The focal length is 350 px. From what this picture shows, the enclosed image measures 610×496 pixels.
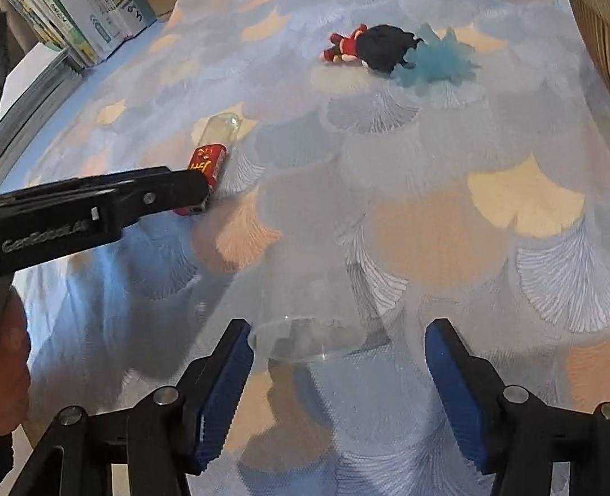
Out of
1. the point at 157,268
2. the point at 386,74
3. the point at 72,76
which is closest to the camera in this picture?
the point at 157,268

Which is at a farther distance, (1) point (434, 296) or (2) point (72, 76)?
(2) point (72, 76)

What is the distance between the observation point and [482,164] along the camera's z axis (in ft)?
0.480

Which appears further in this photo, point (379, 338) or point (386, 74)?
point (386, 74)

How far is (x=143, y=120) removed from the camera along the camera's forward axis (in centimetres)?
27.4

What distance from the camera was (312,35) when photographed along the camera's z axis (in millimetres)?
242

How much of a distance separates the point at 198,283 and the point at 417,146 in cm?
12.9

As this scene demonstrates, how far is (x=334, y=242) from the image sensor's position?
15.3cm

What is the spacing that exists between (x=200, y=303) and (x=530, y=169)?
0.555 ft

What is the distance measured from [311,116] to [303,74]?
0.052 metres

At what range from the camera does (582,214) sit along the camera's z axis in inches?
4.57

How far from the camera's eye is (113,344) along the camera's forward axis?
6.50 inches

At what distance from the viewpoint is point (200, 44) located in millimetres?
325

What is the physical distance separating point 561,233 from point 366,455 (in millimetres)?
117

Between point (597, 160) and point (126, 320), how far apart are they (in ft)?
0.851

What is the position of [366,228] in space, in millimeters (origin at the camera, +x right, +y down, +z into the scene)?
(27, -8, 150)

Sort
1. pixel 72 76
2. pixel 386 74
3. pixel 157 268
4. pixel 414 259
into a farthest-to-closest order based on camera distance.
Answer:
pixel 72 76, pixel 386 74, pixel 157 268, pixel 414 259

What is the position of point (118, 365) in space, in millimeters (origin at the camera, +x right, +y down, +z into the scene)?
(-99, 62, 158)

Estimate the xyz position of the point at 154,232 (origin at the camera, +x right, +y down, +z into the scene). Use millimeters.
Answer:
(-90, -9, 194)

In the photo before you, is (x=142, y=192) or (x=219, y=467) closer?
(x=219, y=467)

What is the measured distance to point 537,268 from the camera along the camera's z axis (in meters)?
0.115

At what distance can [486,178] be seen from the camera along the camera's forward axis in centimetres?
14.2

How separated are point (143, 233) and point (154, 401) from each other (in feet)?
0.495
